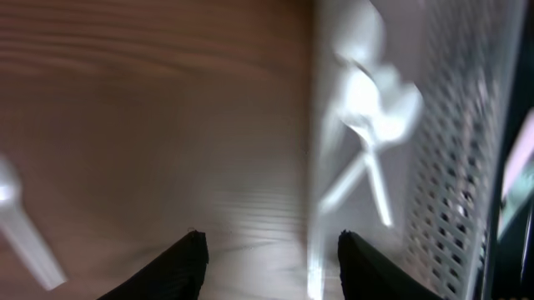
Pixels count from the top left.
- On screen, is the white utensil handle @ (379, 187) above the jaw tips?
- yes
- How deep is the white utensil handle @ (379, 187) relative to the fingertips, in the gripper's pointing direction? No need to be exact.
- approx. 171 mm
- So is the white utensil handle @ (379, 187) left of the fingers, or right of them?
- right
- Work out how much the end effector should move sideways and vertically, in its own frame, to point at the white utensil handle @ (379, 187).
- right 118 mm / down 91 mm
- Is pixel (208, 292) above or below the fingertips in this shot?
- below
